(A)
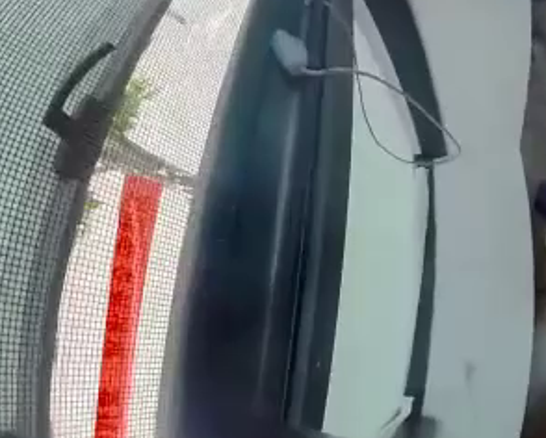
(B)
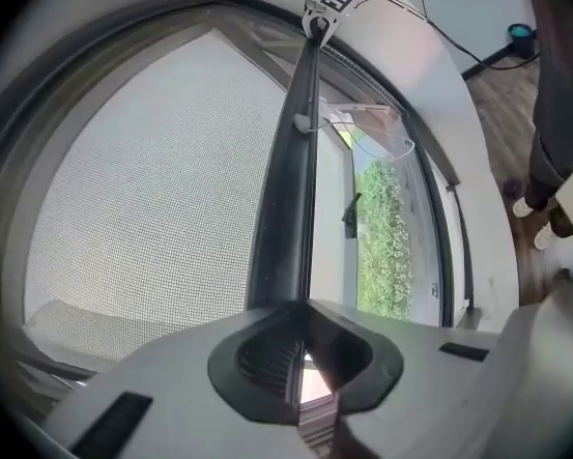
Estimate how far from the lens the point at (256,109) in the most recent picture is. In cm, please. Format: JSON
{"value_cm": 36.1}
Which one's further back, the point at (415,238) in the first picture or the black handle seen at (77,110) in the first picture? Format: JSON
{"value": "point at (415,238) in the first picture"}
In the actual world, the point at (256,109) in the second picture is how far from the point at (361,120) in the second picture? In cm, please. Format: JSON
{"value_cm": 49.6}
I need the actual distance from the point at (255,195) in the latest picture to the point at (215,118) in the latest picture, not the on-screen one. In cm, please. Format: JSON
{"value_cm": 19.5}
